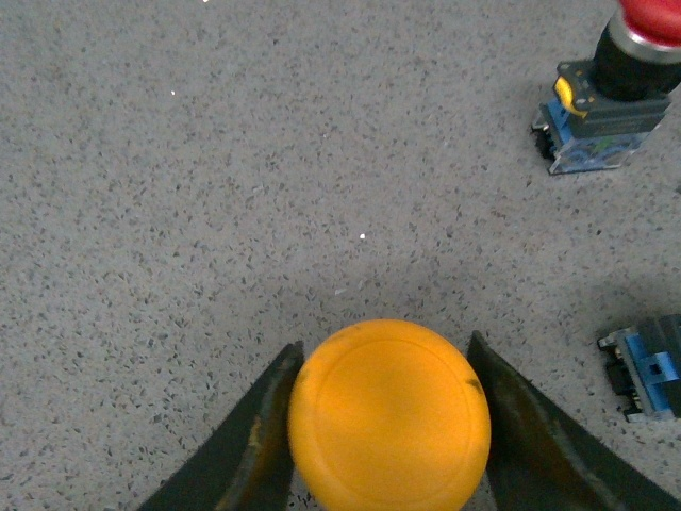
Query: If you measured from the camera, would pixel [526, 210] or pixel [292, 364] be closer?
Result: Pixel [292, 364] is nearer.
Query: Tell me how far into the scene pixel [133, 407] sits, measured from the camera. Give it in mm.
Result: I'd say 153 mm.
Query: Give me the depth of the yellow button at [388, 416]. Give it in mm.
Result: Looks like 76 mm.
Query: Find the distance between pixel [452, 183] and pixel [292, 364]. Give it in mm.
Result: About 135 mm, straight-line.
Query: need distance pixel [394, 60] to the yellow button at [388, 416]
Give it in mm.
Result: They're about 206 mm apart.
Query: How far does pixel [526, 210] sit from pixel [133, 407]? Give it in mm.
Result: Somewhere around 176 mm.
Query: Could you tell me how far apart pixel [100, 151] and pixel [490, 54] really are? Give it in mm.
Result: The distance is about 207 mm.
